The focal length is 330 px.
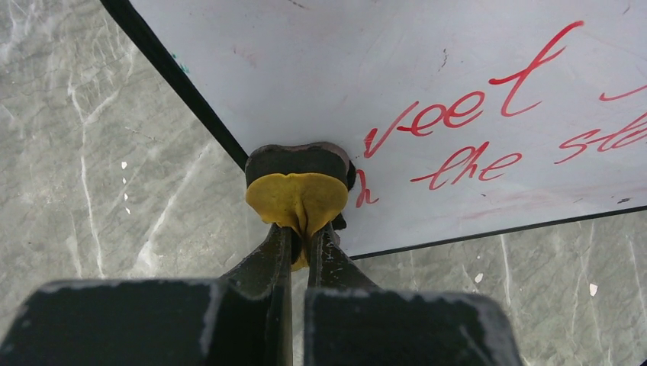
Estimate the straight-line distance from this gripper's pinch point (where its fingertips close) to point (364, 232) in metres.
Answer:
0.051

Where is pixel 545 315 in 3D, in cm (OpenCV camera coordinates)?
(17.6, 10.3, 25.7)

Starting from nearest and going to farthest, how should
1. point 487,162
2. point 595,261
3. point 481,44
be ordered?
point 481,44 → point 487,162 → point 595,261

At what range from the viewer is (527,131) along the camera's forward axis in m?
0.133

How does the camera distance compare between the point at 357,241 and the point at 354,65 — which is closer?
the point at 354,65

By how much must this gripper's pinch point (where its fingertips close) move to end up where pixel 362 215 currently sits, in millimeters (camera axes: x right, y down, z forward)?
(27, -1, 25)

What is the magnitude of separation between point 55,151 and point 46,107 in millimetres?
29

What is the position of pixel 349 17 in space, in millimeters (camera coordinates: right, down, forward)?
(7, -47, 92)

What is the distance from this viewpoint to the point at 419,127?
0.127 m

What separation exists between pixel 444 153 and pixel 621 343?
0.272 m

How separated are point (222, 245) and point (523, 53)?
0.190m

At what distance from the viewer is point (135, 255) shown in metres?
0.205

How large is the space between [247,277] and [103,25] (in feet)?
0.750

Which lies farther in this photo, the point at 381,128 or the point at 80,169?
the point at 80,169

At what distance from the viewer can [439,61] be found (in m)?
0.105

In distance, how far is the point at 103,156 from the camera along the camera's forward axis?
0.684 ft

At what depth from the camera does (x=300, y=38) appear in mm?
96

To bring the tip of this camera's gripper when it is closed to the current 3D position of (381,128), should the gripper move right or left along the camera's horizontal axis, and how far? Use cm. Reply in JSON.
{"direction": "right", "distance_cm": 2.8}

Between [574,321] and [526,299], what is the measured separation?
0.049m

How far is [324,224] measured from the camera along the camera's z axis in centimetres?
12.2

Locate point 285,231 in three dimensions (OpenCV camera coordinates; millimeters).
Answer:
(-13, 17, 118)

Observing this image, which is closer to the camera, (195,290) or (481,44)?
(195,290)

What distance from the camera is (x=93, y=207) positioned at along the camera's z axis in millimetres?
204

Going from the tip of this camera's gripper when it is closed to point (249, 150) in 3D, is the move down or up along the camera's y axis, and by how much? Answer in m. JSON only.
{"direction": "up", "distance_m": 0.031}

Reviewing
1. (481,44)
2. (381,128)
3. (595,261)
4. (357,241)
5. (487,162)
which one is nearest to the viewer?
(481,44)

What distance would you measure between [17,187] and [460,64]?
0.250 meters

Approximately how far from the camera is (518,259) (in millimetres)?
259
